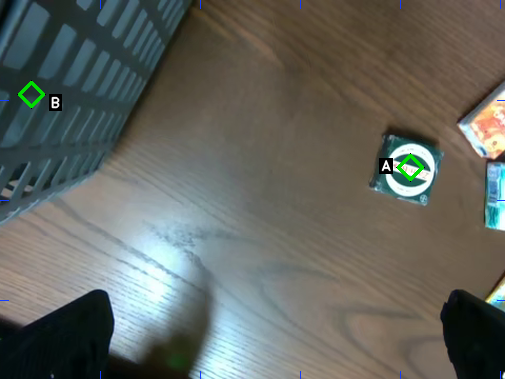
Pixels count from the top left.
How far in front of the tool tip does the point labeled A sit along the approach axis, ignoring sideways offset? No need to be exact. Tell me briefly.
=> Approx. 11 inches.
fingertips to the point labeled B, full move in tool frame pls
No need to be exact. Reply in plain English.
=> Approximately 4 inches to the left, 2 inches up and 3 inches forward.
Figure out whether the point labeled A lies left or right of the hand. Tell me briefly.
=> Right, that's it.
